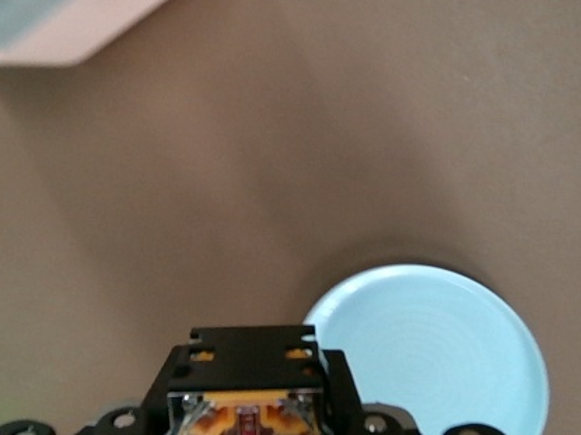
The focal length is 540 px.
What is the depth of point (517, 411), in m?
0.39
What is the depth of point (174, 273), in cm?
45.5
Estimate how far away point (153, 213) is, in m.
0.45
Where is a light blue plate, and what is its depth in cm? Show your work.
Location: (437, 348)
Edge pixels: (331, 291), (546, 413)
Apparent size = √((546 - 331)² + (413 - 291)²) = 247 px
True size ≈ 17.4 cm
Distance from the camera = focal length · true size / apparent size = 540 · 17.4 / 247 = 38.0 cm
